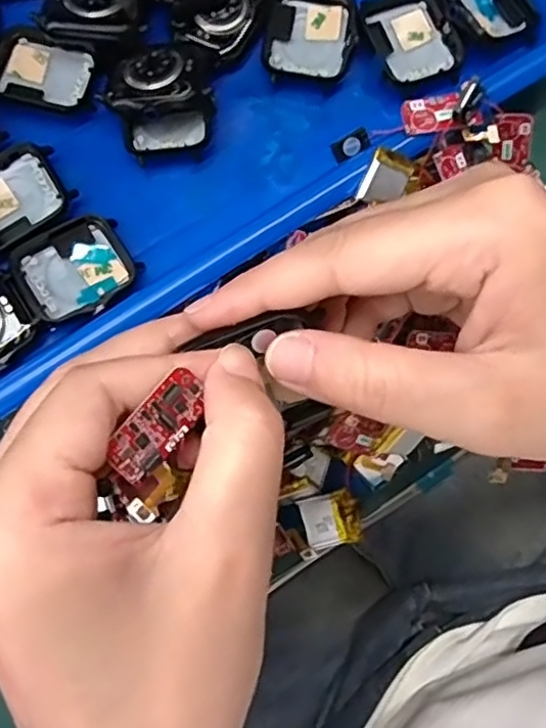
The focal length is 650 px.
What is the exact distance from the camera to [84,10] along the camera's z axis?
25.7 centimetres

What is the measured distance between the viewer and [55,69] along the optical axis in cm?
27.1

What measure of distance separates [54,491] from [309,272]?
76 millimetres

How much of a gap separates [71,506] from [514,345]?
10.7 cm

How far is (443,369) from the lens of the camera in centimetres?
15.7

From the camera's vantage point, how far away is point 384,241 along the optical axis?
15.2 centimetres

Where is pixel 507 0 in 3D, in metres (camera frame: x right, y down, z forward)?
(0.104, -0.161, 0.283)

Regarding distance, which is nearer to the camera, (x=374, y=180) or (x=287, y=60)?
(x=374, y=180)

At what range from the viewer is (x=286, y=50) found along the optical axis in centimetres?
27.5

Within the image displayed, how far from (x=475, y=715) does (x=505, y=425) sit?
0.186 metres

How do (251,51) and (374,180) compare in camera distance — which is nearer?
(374,180)

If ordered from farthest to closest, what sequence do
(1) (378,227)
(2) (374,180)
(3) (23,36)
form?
1. (3) (23,36)
2. (2) (374,180)
3. (1) (378,227)

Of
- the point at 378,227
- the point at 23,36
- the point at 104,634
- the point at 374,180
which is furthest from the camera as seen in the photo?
the point at 23,36

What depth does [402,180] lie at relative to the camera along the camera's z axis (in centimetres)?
24.4

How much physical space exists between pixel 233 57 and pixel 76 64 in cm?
6.8

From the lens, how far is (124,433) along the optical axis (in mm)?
150

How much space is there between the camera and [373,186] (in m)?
0.242

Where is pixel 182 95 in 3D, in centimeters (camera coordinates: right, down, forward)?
(-3.6, -10.6, 25.0)

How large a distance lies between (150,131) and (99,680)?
0.212m

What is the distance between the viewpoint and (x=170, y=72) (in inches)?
9.95

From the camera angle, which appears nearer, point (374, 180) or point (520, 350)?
point (520, 350)

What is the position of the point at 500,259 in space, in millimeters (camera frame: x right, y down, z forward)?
(52, -24, 147)

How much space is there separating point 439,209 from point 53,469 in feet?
0.336
